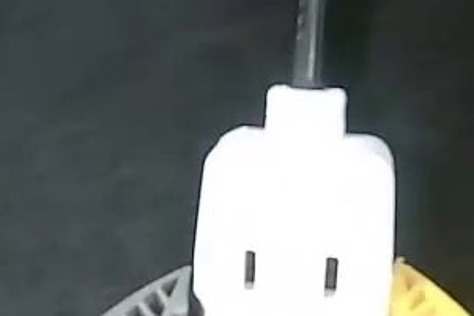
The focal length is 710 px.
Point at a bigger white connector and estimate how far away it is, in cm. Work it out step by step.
Location: (293, 249)
Edge pixels: (195, 260), (391, 278)
Span in the image = √((391 - 195)² + (278 - 260)²) = 197 px
Real span ≈ 2.7 cm
Distance from the camera = focal length · real span / span in the image = 710 · 2.7 / 197 = 9.7 cm
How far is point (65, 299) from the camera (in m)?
0.131
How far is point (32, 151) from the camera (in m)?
0.125
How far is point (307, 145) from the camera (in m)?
0.098
